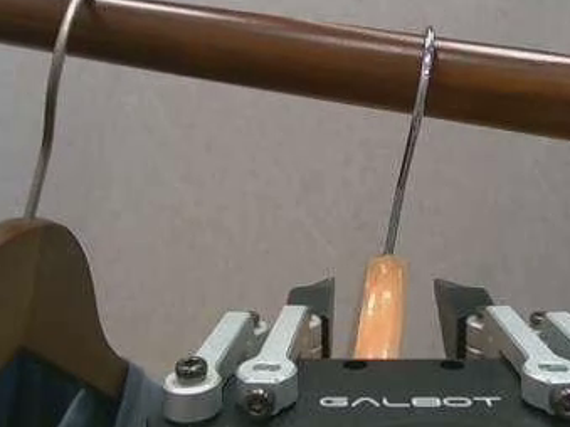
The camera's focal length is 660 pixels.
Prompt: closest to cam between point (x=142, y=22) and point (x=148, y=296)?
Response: Point (x=142, y=22)

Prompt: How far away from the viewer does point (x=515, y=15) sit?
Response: 6.0ft

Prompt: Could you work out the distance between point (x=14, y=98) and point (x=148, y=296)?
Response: 2.1ft

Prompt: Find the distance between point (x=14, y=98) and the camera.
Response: 5.9ft

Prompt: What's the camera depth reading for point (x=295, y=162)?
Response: 6.1ft

